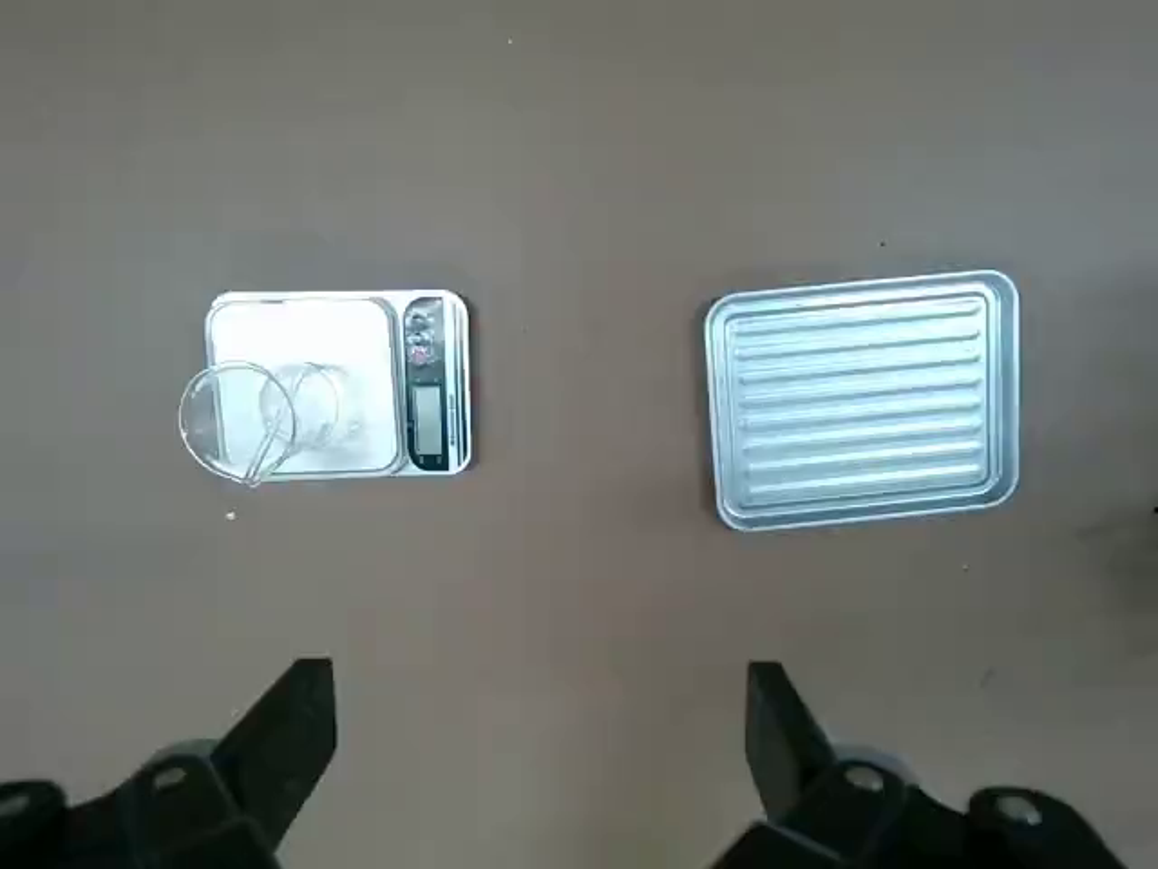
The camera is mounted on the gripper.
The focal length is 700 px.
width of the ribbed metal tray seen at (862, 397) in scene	10.1 in
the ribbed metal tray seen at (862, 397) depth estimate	23.1 in
